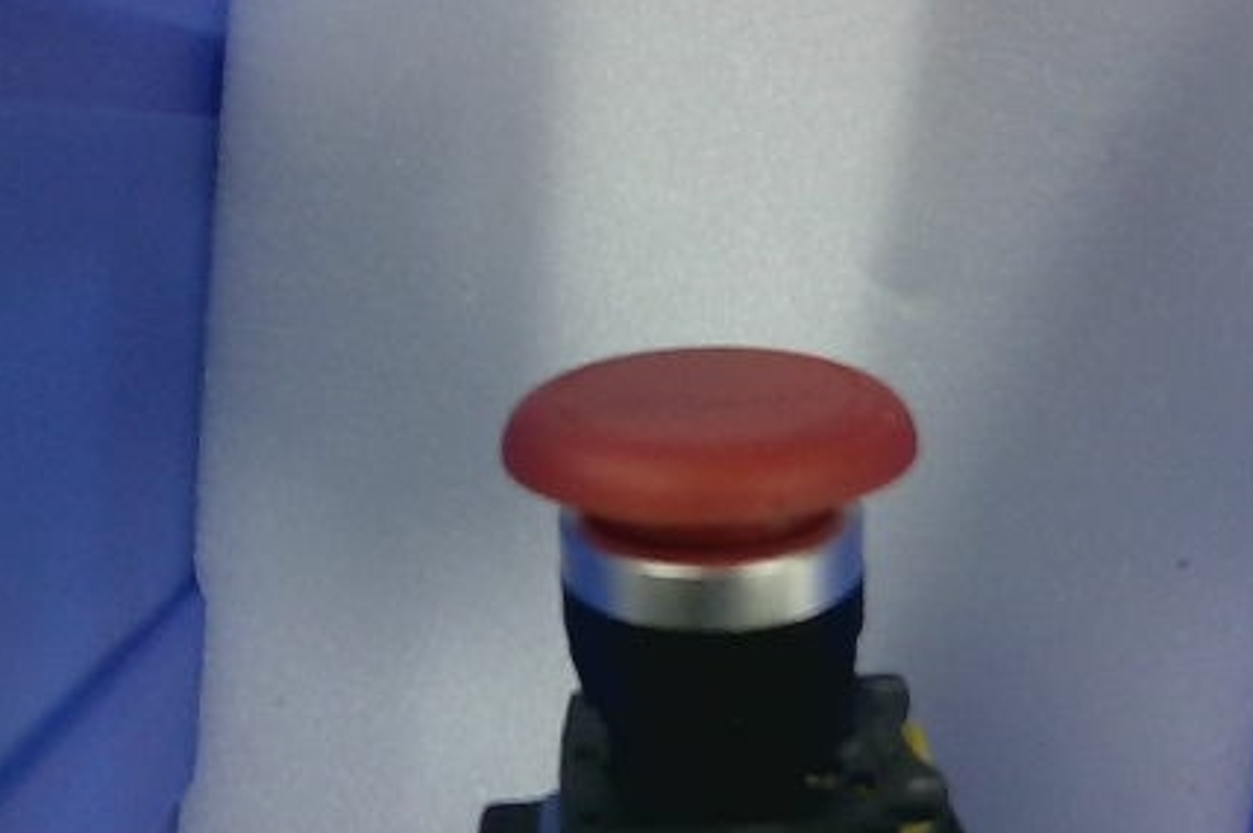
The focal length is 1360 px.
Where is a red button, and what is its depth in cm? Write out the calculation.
Position in the image: (702, 447)
Edge pixels: (503, 447), (917, 447)
Span in the image = 917 − 503 = 414 px
Physical span ≈ 4.2 cm
Depth = focal length × physical span / span in the image = 1360 × 4.2 / 414 = 13.8 cm
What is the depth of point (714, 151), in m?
0.203
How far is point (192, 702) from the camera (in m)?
0.216
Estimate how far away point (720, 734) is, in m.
0.134
